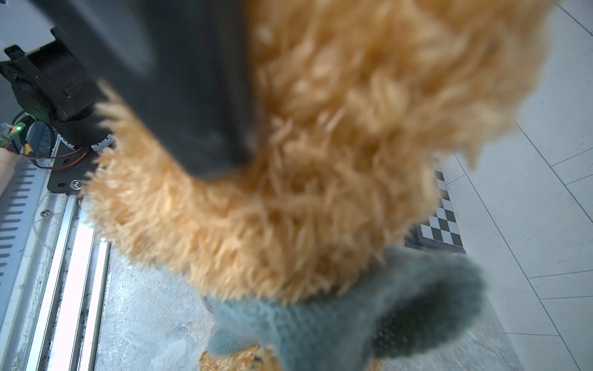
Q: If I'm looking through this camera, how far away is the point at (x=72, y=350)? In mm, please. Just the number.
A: 250
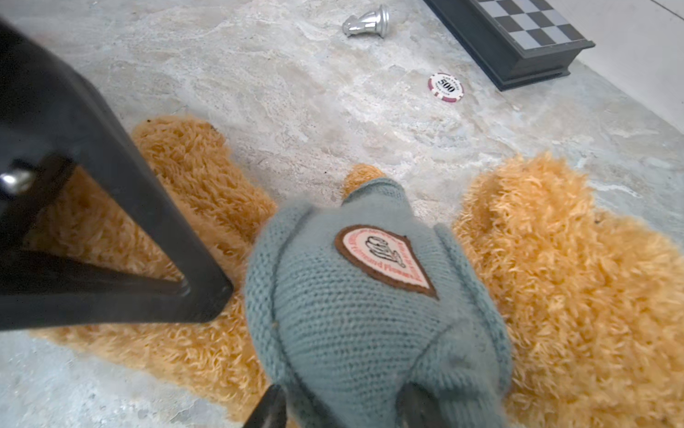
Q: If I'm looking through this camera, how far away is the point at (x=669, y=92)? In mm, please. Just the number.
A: 419
